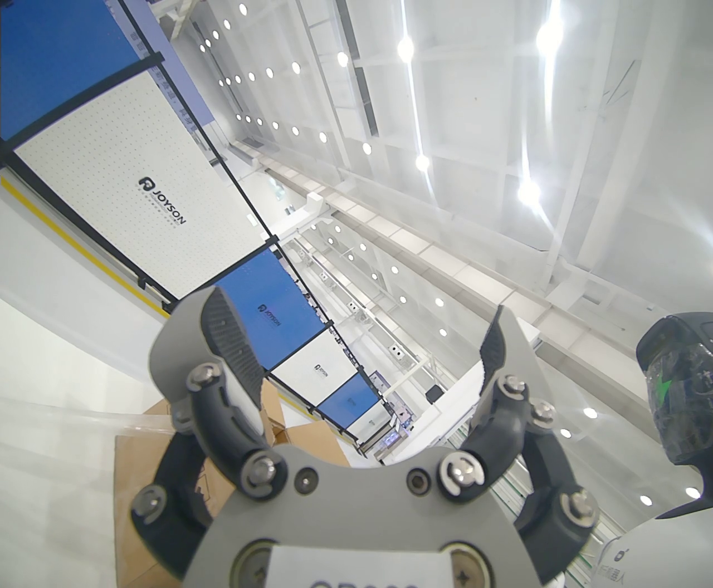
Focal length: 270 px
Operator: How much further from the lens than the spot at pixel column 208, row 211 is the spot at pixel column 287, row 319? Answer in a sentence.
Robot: Depth difference is 3.4 ft.
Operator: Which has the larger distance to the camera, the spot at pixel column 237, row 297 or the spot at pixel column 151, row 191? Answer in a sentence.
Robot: It's the spot at pixel column 237, row 297.
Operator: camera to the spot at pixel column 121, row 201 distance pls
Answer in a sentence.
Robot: That's 5.8 ft.
